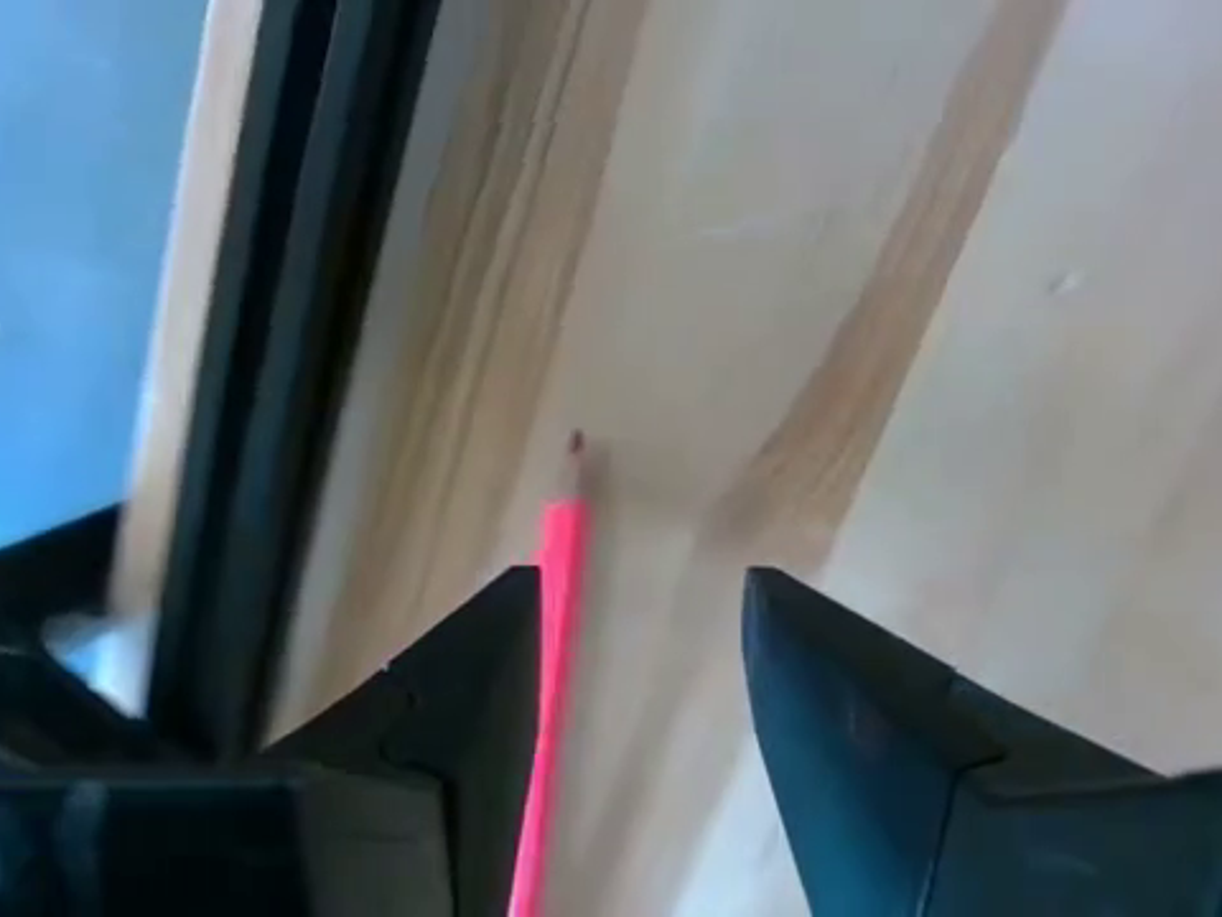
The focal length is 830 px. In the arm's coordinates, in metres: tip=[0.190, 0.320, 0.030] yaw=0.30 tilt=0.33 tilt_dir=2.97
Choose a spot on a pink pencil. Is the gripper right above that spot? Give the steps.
Pink pencil: at (561, 559)
Going straight down, the gripper lands at: (703, 534)
Offset right in the image ~ -0.026 m
Offset up in the image ~ -0.006 m
Image right, in the arm's axes = (cos(yaw), sin(yaw)) = (cos(0.30), sin(0.30)) = (0.955, 0.296)
Image up, in the arm's axes = (-sin(yaw), cos(yaw)) = (-0.296, 0.955)
Move = offset right * image right + offset up * image up = -0.026 * (0.955, 0.296) + (-0.006) * (-0.296, 0.955) = (-0.023, -0.013) m
Target = tip + move = (0.190, 0.320) + (-0.023, -0.013) = (0.167, 0.307) m
Distance to move = sqrt((-0.023)**2 + (-0.013)**2) = 0.026 m
Lined up (within 0.02 m)? 0.026 >= 0.02, so no
